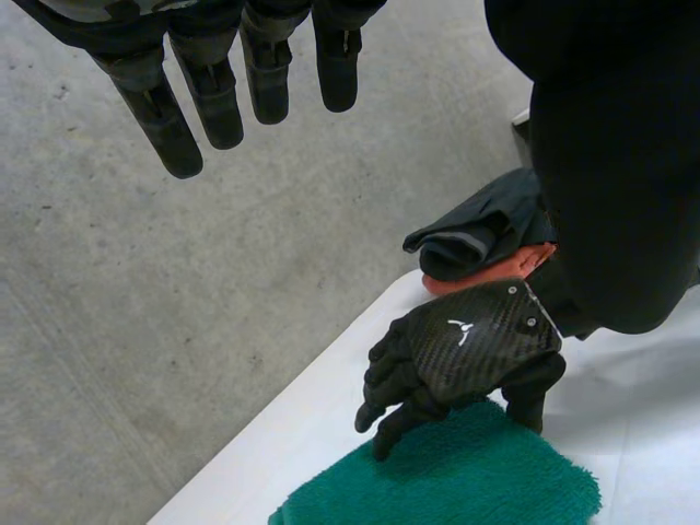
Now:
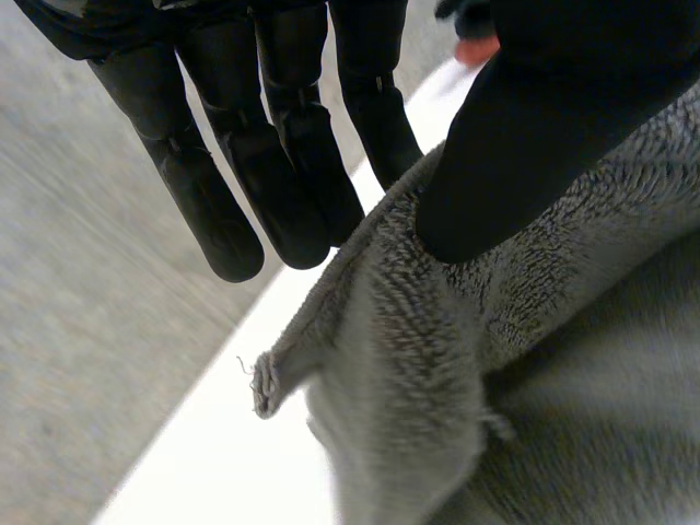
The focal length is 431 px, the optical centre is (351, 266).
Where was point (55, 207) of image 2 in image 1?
[47, 355]
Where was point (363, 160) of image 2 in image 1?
[331, 342]
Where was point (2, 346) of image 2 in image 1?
out of view
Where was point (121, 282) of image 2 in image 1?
[81, 434]
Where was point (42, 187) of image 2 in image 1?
[42, 336]
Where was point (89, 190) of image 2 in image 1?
[82, 343]
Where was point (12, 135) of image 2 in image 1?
[35, 287]
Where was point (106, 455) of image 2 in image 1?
out of view
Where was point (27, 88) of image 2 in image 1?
[63, 250]
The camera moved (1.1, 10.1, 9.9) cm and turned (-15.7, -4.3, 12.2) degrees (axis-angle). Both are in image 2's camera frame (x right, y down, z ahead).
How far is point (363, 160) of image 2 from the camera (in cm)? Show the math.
In image 1: (331, 342)
Lens distortion: small
Without the rotation = (331, 342) rotated by (15.7, 4.3, -12.2) degrees = (367, 223)
Shift in y = 223 − 160 = 63 px
Pixels from centre = 223 − 266 = -43 px
Depth = (focal length × move down − pixels from centre × move ahead) ÷ shift = (431 × 10.1 − (-43) × 9.9) ÷ 63 = (4353.1 − (-425.7)) ÷ 63 = 4778.8 ÷ 63 = 75.9 cm
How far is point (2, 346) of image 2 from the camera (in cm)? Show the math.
In image 1: out of view, so can't triangulate
Depth ≈ 44.0 cm
